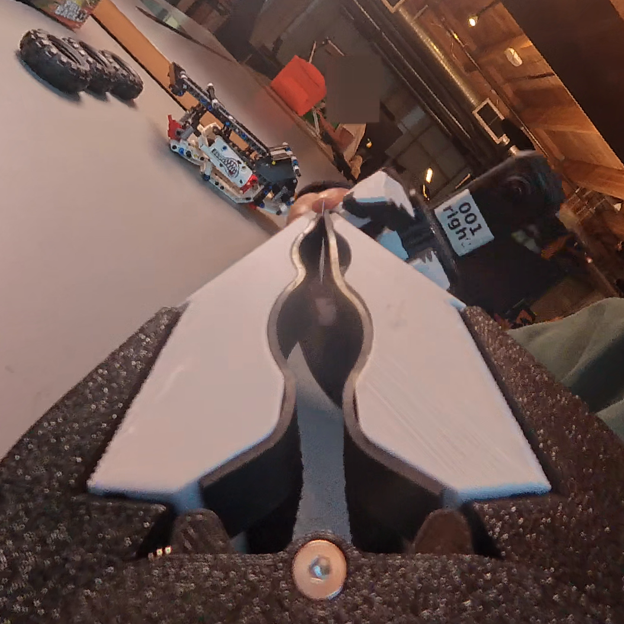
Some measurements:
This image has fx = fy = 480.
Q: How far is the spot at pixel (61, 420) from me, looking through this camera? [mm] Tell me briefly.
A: Somewhere near 77 mm.
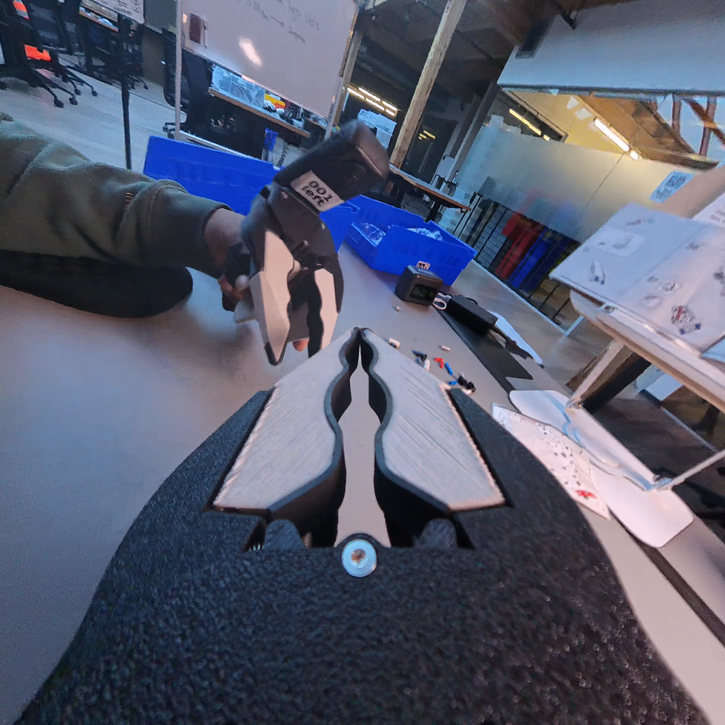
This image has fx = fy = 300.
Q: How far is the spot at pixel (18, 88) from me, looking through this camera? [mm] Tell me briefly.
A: Somewhere near 2971 mm.
